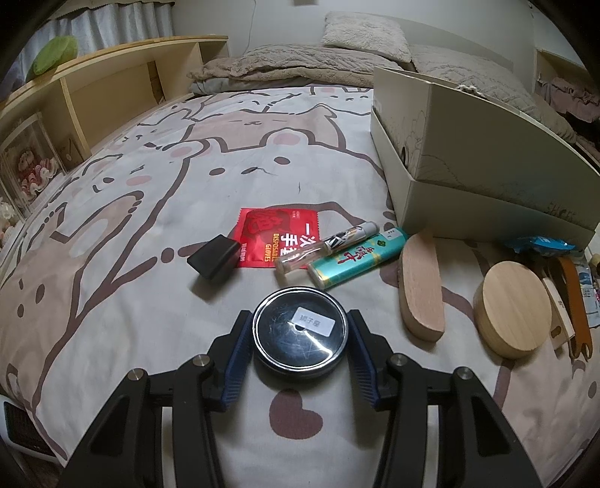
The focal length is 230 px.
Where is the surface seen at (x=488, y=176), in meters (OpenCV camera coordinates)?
(0.137, -0.058, 0.115)

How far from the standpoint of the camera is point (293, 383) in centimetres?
10.0

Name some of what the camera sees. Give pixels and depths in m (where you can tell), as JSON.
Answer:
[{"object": "red glove packet", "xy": [278, 237], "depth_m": 0.167}, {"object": "round wooden lid", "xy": [514, 308]}, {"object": "cream cardboard box", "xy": [469, 150], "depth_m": 0.108}, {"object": "round black tin", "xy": [299, 334], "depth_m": 0.103}, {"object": "green lighter", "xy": [356, 259], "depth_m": 0.145}, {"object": "black block", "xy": [214, 255], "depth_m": 0.133}]

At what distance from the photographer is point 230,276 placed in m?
0.146

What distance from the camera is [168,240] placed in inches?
6.71

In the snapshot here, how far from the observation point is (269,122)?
384 mm

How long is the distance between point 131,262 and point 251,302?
113 millimetres

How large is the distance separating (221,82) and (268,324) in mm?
938

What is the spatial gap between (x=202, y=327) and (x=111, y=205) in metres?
0.230

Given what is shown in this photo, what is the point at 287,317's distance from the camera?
10.8 centimetres

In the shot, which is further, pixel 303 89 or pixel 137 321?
pixel 303 89

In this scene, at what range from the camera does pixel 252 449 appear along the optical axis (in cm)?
7.6

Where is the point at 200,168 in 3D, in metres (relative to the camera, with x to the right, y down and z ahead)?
(-0.126, -0.115, 0.263)

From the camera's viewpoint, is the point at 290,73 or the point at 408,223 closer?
the point at 408,223

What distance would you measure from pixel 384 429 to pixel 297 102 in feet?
2.055

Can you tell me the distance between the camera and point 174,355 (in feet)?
0.349

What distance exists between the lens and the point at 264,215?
0.183m

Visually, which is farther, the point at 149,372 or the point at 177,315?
the point at 177,315
